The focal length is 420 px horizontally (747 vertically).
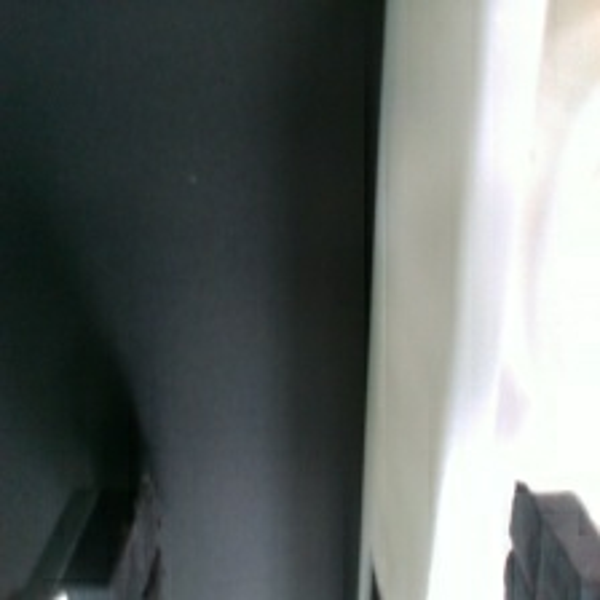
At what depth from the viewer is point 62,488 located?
99 mm

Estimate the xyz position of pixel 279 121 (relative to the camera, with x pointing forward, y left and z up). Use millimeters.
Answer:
(86, 5, 20)

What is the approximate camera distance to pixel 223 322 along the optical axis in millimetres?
95

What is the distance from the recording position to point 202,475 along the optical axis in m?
0.103

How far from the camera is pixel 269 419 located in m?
0.102

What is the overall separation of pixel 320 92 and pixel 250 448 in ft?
0.165

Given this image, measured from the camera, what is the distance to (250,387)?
0.326 feet

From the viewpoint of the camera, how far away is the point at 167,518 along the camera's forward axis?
0.345ft

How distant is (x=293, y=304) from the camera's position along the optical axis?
0.096 metres

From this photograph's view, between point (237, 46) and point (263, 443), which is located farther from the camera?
point (263, 443)

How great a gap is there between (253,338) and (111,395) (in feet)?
0.107

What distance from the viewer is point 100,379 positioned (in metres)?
0.094

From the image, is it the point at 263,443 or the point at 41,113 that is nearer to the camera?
the point at 41,113

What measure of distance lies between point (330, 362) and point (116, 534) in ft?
0.171

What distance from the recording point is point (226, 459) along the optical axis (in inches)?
4.07

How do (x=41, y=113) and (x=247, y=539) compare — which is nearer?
(x=41, y=113)

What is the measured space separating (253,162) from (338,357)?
3.3 centimetres

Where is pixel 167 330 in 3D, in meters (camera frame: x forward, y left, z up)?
(0.094, 0.030, -0.004)

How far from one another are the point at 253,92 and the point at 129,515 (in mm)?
59

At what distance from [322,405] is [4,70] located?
76mm

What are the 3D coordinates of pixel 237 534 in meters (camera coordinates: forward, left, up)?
(0.109, 0.017, -0.035)
